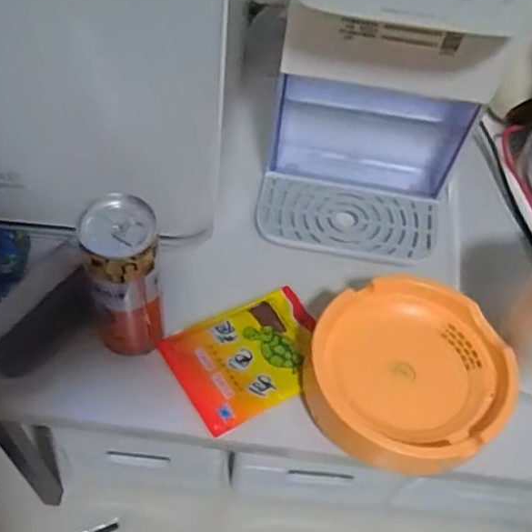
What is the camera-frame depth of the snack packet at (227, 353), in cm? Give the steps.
Edge pixels: (183, 393), (315, 321)
True span across the view ≈ 11.8 cm
Span in pixels = √((315 - 183)² + (393 - 321)²) = 150 px
Focal length ≈ 630 px
Depth = focal length × true span / span in pixels = 630 × 11.8 / 150 = 49.6 cm
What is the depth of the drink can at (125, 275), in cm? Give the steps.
Edge pixels: (108, 195), (146, 354)
True span across the view ≈ 11.7 cm
Span in pixels = √((146 - 108)² + (354 - 195)²) = 163 px
Depth = focal length × true span / span in pixels = 630 × 11.7 / 163 = 45.2 cm
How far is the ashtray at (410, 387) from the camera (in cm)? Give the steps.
Edge pixels: (301, 379), (519, 379)
True span across the view ≈ 15.8 cm
Span in pixels = 519 - 301 = 218 px
Depth = focal length × true span / span in pixels = 630 × 15.8 / 218 = 45.7 cm
